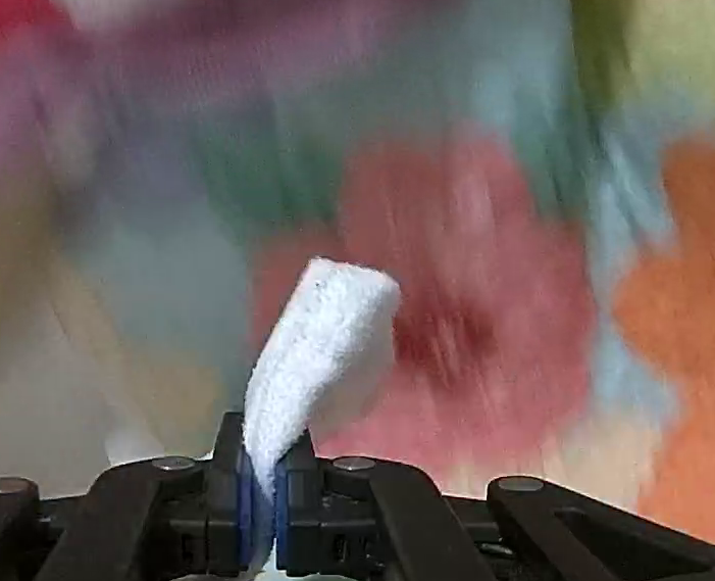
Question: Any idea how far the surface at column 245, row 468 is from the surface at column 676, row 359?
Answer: 0.246 m

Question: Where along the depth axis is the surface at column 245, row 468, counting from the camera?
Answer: 0.111 m

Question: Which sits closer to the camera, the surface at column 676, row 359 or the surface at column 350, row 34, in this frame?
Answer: The surface at column 350, row 34

